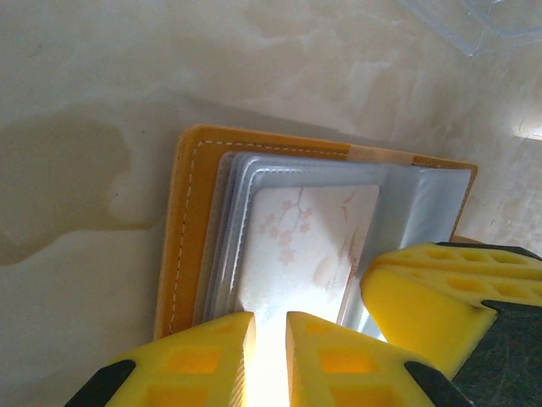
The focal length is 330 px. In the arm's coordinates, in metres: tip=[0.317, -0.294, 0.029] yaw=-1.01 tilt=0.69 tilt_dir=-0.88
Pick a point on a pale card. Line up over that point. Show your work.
Pale card: at (309, 242)
Where the gripper would land: (256, 318)
Offset right in the picture ≈ 0.020 m
Offset up in the picture ≈ 0.018 m
Picture right, in the arm's axes = (cos(yaw), sin(yaw)) = (cos(-1.01), sin(-1.01)) = (0.532, -0.847)
Picture up, in the arm's axes = (-sin(yaw), cos(yaw)) = (0.847, 0.532)
Move = offset right × picture right + offset up × picture up = 0.020 × (0.532, -0.847) + 0.018 × (0.847, 0.532) = (0.026, -0.007) m
New position = tip + move = (0.317, -0.294) + (0.026, -0.007) = (0.343, -0.301) m
Length of the move = √(0.026² + (-0.007)²) = 0.027 m
Lined up before moving (within 0.02 m)? 0.027 ≥ 0.02, so no
